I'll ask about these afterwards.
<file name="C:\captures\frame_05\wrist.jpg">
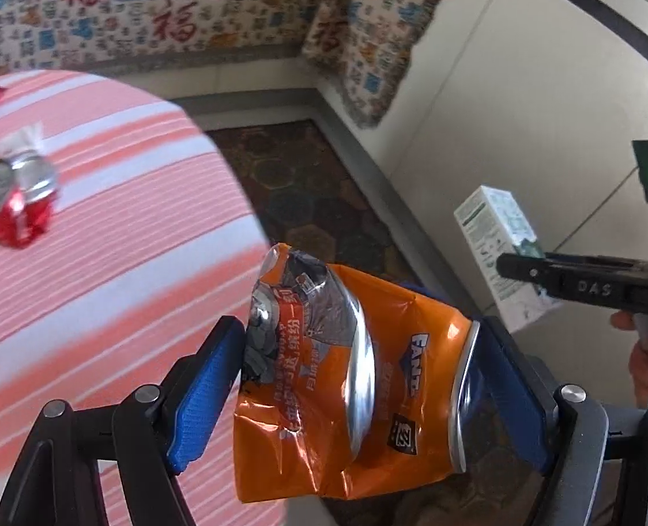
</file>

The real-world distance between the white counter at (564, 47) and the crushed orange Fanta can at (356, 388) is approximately 0.603 metres.
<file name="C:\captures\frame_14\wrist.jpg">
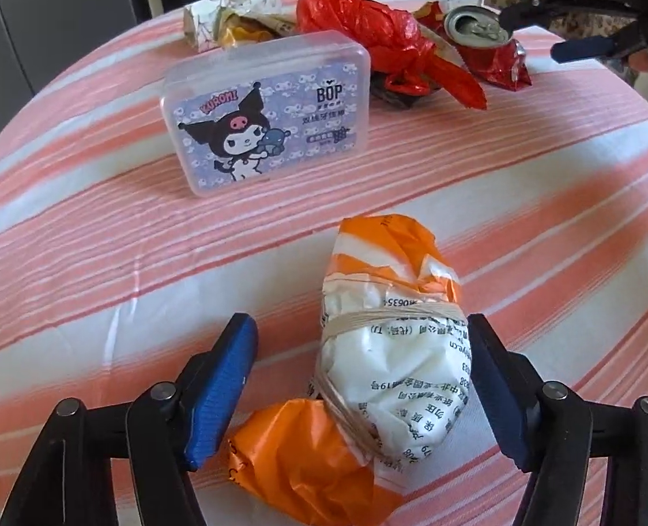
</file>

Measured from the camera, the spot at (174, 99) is 0.119 metres away.
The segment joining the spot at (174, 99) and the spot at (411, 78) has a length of 0.117 metres.
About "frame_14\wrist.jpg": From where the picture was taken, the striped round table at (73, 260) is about 0.146 metres away.
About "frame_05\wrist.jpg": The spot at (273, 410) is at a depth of 0.102 metres.
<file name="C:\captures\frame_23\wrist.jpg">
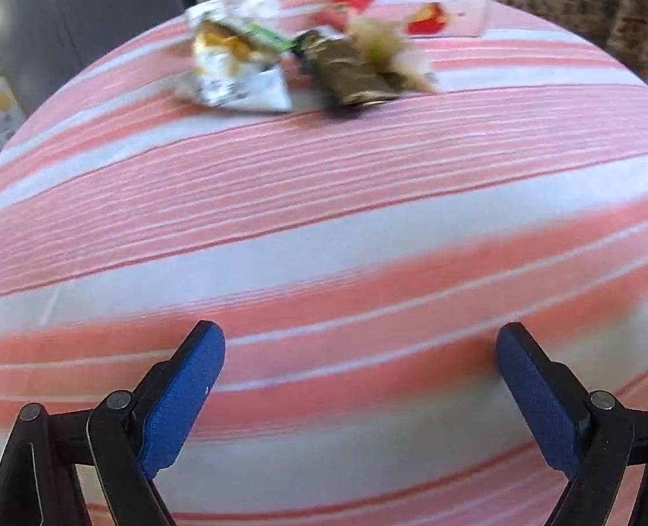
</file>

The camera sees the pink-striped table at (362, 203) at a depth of 0.148 metres.
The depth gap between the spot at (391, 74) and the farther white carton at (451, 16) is 0.031 metres.
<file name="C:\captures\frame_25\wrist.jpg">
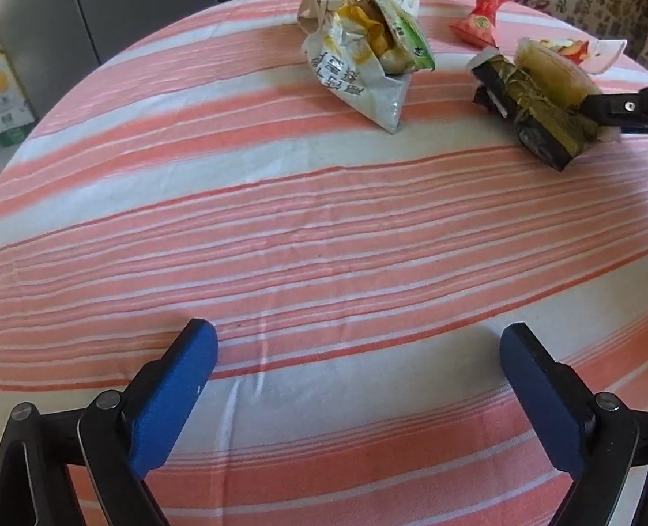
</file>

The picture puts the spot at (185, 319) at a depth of 0.117 metres.
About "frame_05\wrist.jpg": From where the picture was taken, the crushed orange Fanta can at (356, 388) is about 0.089 metres away.
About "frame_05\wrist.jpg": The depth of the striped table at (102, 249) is 0.218 metres.
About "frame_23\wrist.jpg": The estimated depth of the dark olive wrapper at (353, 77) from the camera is 0.165 metres.
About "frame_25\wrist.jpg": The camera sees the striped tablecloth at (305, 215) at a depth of 0.137 metres.
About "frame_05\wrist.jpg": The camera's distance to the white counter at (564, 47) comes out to 0.390 metres.
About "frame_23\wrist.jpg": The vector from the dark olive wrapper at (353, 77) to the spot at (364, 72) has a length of 0.009 metres.
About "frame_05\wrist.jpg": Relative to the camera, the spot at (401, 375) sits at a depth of 0.096 metres.
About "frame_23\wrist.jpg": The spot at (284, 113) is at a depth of 0.190 metres.
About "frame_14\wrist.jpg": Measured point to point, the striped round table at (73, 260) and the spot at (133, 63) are 0.214 metres apart.
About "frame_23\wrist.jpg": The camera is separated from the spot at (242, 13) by 0.227 metres.
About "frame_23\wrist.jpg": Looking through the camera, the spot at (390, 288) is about 0.126 metres away.
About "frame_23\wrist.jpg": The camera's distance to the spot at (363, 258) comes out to 0.133 metres.
